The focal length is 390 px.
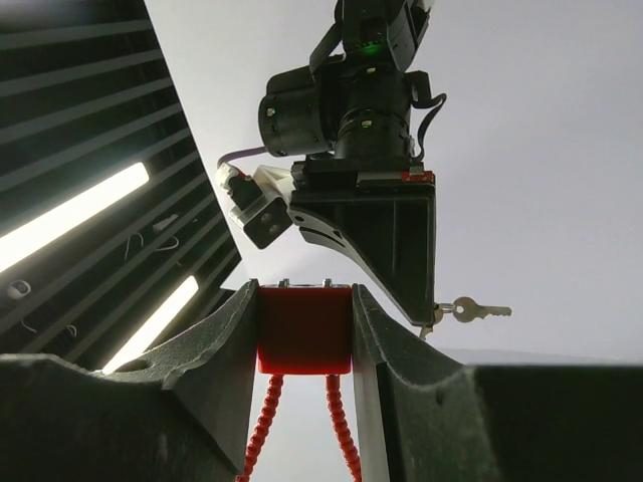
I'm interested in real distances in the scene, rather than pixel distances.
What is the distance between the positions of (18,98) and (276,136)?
5.085 ft

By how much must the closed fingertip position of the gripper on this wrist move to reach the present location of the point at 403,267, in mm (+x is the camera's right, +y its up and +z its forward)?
(56, 5, 99)

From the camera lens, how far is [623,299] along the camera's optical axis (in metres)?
0.777

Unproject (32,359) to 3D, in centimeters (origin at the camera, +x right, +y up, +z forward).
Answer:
(-2.6, -1.0, 3.5)

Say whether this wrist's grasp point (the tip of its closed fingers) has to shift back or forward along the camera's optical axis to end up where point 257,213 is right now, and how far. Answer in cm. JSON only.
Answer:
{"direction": "forward", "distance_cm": 15.7}

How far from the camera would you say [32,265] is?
1377 mm

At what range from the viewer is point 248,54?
728mm

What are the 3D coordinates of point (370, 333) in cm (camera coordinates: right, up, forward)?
(1.1, -2.1, 9.6)

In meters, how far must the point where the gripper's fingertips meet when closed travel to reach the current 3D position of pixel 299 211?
0.130

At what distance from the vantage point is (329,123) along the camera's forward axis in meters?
0.329

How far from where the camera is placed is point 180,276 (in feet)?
6.661

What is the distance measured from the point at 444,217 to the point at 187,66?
0.597 m

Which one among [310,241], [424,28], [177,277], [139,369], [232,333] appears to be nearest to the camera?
[139,369]

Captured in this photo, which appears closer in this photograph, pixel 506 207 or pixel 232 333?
pixel 232 333

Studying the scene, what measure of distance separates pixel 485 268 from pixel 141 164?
4.457ft

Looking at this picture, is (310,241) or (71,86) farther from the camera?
(71,86)

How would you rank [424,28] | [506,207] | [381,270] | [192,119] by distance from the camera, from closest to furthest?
[381,270] < [424,28] < [506,207] < [192,119]

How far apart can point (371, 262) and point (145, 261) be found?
5.891 feet

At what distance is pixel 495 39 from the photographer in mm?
601

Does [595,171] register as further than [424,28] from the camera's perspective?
Yes

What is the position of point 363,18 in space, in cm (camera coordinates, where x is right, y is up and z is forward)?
(3.0, 17.5, 30.0)

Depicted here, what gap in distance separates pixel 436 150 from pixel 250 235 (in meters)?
0.515

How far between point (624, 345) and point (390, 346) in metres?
0.996

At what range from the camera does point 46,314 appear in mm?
1412

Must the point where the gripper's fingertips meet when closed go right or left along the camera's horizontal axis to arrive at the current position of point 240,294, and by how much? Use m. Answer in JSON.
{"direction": "left", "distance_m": 0.021}

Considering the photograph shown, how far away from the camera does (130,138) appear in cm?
158.8

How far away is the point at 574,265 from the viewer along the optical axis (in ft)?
2.521
